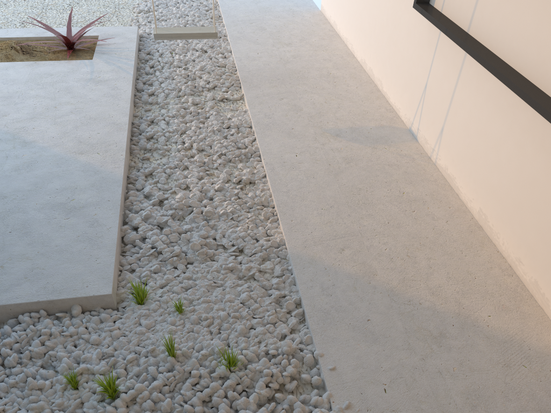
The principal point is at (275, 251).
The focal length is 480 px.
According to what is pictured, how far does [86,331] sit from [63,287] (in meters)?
0.23

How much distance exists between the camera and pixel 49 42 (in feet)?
13.6

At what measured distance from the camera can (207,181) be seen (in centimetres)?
282

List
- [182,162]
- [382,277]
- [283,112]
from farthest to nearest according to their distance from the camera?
[283,112] → [182,162] → [382,277]

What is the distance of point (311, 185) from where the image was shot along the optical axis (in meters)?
2.81

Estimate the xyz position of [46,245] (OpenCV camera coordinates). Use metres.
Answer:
(-1.09, -0.03, 2.26)

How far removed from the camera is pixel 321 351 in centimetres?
195

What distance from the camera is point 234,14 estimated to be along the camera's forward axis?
4.98 meters

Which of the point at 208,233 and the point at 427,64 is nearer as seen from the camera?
the point at 208,233

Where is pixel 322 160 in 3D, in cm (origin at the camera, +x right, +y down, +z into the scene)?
(29, -57, 300)

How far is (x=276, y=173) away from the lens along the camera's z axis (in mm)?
2876

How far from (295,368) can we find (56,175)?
5.80 feet

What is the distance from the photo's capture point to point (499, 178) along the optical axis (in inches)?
94.2

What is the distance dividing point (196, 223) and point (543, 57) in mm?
1772

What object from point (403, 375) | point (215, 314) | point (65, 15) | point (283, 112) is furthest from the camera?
point (65, 15)

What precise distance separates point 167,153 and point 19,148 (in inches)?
34.3

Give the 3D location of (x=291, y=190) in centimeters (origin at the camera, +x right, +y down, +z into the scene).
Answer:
(10, -36, 276)

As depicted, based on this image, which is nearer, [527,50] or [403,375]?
[403,375]

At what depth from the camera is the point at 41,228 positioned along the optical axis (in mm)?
2348

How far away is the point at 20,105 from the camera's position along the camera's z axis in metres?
3.25

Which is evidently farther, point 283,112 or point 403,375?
point 283,112

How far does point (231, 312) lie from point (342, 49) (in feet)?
10.5

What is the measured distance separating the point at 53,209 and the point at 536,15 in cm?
243
